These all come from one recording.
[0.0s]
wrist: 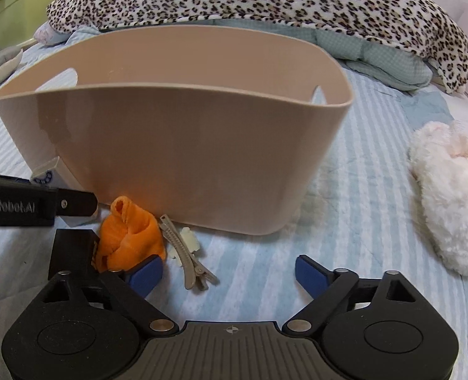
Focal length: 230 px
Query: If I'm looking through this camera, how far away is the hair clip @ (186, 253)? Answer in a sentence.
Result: From where the picture was taken, the hair clip @ (186, 253) is about 15.3 cm away.
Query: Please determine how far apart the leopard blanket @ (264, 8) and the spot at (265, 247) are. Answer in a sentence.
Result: As the crow flies, the leopard blanket @ (264, 8) to the spot at (265, 247) is 62.2 cm.
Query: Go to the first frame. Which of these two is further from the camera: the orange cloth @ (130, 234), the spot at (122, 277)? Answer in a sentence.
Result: Between the orange cloth @ (130, 234) and the spot at (122, 277), the object deeper in the scene is the orange cloth @ (130, 234).
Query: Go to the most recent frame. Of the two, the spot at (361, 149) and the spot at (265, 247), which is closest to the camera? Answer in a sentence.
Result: In the comparison between the spot at (361, 149) and the spot at (265, 247), the closer to the camera is the spot at (265, 247).
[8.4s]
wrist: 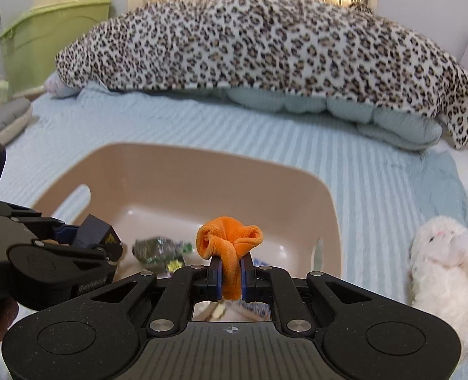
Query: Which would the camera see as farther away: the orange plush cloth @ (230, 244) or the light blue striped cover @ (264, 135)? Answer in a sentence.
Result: Seen from the camera, of the orange plush cloth @ (230, 244) and the light blue striped cover @ (264, 135) the further one is the light blue striped cover.
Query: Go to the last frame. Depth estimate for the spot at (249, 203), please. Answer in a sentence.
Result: In camera coordinates, the spot at (249, 203) has a depth of 28.7 cm.
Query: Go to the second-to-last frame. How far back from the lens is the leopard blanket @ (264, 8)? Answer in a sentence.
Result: Looking through the camera, the leopard blanket @ (264, 8) is about 48.3 cm away.
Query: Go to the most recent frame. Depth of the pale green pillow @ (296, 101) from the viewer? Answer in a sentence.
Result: The camera is separated from the pale green pillow @ (296, 101) by 62.1 cm.
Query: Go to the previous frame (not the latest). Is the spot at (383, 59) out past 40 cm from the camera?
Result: yep
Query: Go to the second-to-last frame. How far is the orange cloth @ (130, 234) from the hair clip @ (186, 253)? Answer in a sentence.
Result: The distance of the orange cloth @ (130, 234) from the hair clip @ (186, 253) is about 4.2 cm.
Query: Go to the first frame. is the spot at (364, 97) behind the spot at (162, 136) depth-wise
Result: yep
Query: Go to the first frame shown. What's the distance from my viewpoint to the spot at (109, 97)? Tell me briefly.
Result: The depth at the spot at (109, 97) is 9.2 cm.
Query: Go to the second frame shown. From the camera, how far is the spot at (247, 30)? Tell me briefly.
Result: The depth at the spot at (247, 30) is 50.6 cm.
